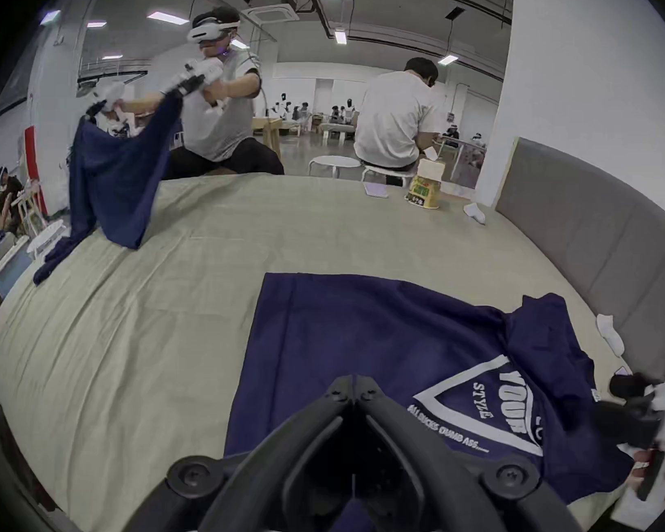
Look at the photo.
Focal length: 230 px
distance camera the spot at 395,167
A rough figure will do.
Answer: About 1210 mm
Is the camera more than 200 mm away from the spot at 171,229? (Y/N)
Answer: Y
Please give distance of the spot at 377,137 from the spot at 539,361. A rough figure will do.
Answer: About 1225 mm
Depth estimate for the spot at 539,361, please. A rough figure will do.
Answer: About 218 mm
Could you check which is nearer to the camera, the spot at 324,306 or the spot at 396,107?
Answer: The spot at 324,306
